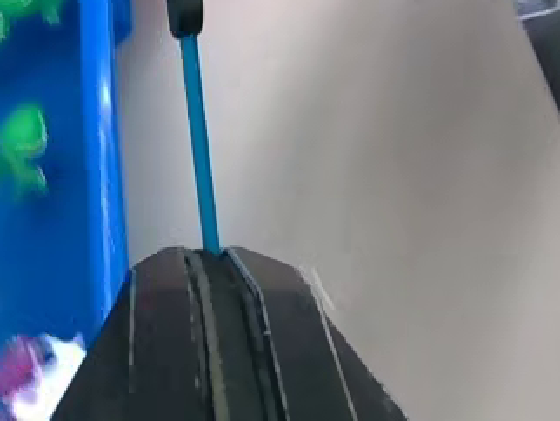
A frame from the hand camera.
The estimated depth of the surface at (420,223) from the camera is 10.7 inches.
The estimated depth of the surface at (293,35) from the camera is 12.4 inches.
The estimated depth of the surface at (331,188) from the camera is 11.0 inches.
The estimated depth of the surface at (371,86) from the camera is 11.9 inches.
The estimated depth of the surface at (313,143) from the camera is 11.4 inches.
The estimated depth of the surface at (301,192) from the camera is 10.9 inches.
